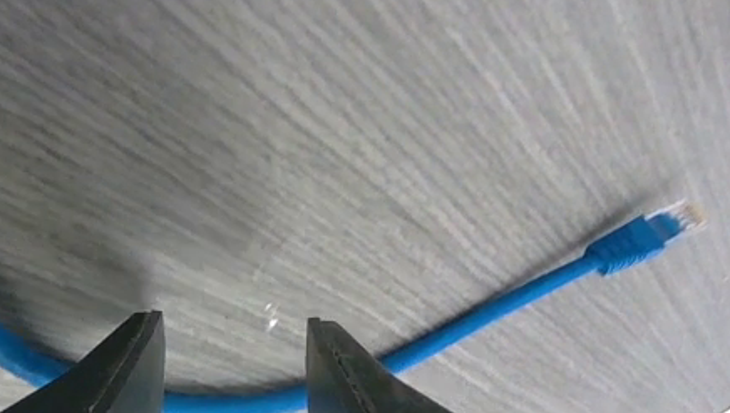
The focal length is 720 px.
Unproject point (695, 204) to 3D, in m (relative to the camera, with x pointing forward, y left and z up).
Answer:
(0.295, -0.122, 0.000)

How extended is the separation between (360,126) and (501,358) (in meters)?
0.14

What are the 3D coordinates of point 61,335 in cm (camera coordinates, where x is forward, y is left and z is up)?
(13.7, 6.1, -2.6)

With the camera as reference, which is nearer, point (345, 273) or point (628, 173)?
point (345, 273)

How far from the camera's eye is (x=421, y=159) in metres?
0.18

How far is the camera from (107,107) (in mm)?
118

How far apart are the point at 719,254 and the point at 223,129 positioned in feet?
0.90

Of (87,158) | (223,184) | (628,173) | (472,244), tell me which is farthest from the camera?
(628,173)

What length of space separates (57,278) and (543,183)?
0.14 m

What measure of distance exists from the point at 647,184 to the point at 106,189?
0.638 feet

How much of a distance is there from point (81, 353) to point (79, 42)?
0.221ft

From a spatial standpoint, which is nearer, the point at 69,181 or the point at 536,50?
the point at 69,181

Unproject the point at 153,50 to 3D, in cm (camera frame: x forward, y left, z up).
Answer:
(11.9, 3.6, 2.6)

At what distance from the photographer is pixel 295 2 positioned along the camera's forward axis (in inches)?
5.18

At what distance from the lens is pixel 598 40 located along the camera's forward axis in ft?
0.65

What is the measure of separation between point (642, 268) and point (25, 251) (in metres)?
0.24

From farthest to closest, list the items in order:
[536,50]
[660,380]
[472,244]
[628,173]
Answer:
[660,380] > [628,173] > [472,244] > [536,50]

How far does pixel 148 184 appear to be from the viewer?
13.2 cm

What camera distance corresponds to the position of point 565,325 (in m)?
0.28

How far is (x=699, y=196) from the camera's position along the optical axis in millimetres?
292

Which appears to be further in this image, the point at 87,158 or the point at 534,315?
the point at 534,315

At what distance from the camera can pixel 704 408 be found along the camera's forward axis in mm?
493

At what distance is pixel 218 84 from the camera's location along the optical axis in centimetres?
13.0
